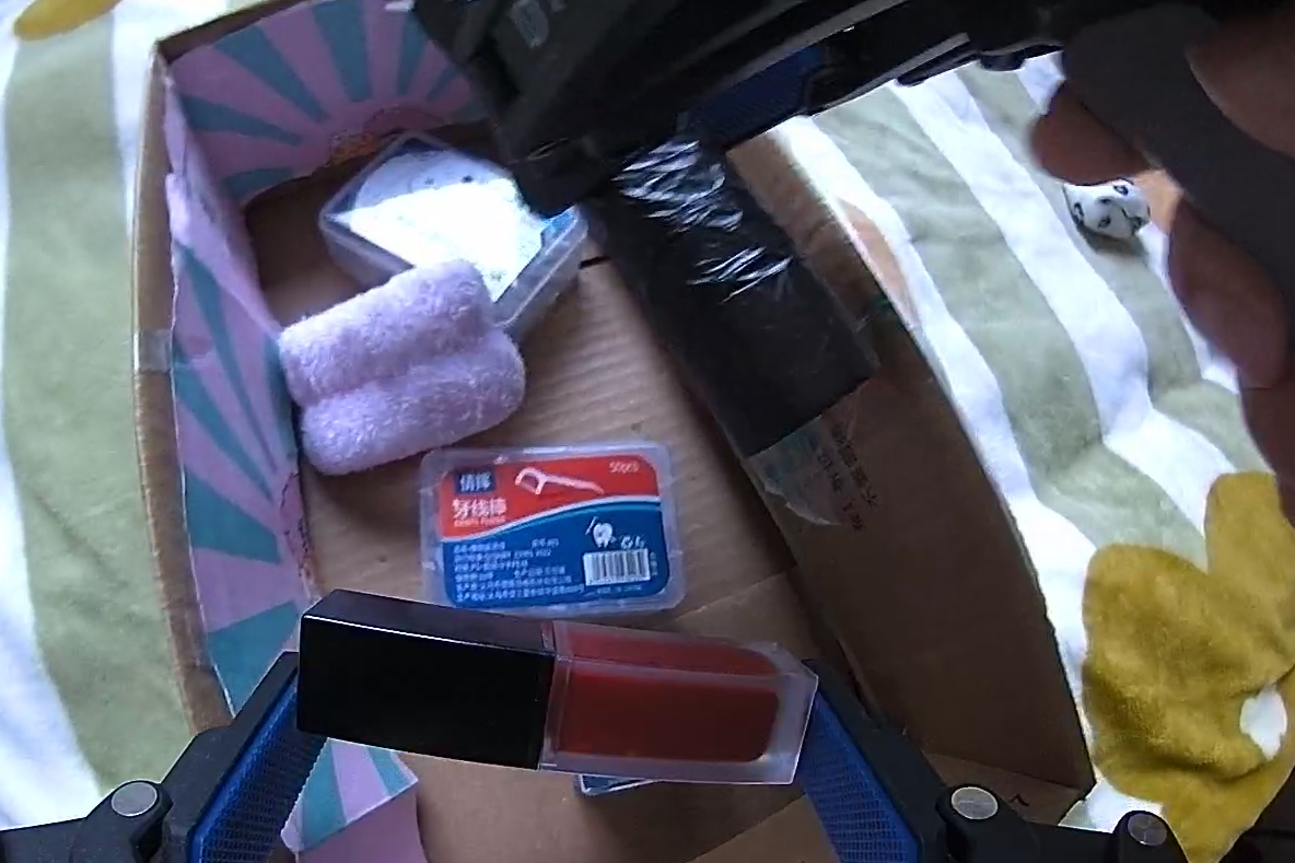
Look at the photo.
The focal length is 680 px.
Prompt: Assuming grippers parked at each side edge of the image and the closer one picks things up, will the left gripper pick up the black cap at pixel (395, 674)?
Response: yes

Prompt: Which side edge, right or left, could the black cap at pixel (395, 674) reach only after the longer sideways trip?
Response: right

